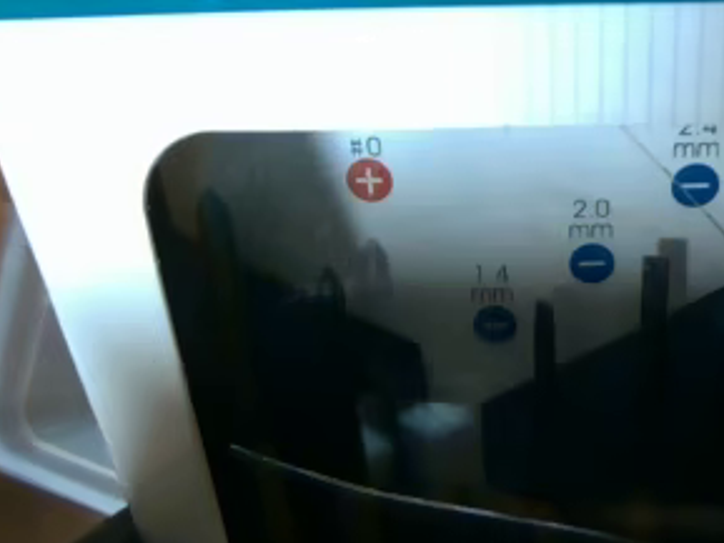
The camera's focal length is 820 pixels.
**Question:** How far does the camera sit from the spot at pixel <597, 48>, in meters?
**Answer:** approximately 0.052 meters

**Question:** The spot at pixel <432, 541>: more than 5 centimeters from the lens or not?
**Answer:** yes

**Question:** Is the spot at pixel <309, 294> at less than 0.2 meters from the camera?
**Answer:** yes

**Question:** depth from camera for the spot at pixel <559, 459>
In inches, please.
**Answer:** approximately 2.9 inches

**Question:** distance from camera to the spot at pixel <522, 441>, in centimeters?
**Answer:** approximately 7.3 centimeters

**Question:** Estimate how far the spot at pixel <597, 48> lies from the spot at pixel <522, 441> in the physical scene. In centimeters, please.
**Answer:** approximately 3.7 centimeters

